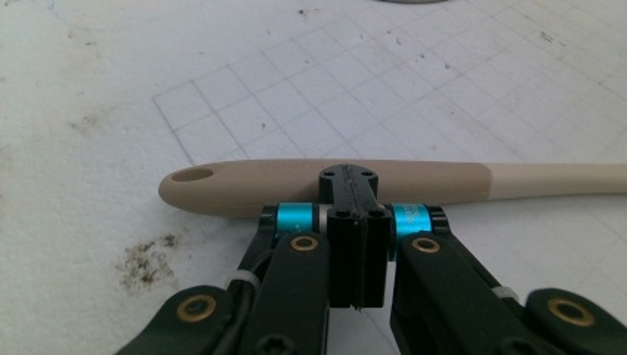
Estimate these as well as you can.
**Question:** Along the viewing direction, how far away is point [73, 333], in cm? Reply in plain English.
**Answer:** The camera is separated from point [73, 333] by 9.8 centimeters.

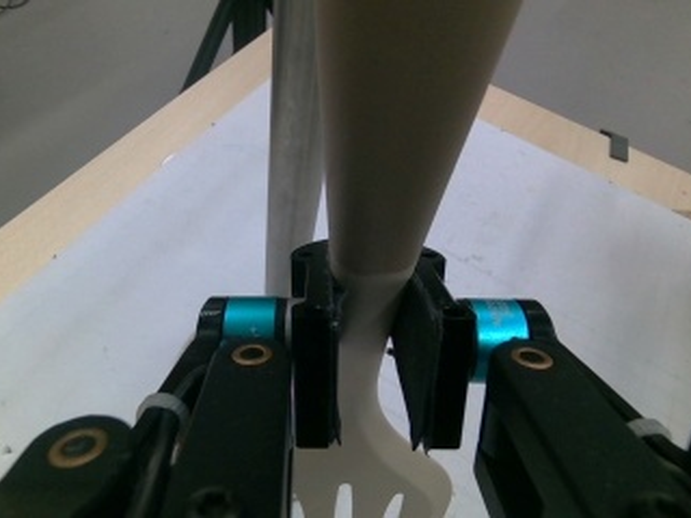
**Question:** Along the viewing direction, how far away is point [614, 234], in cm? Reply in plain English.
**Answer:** The camera is separated from point [614, 234] by 48.0 centimeters.

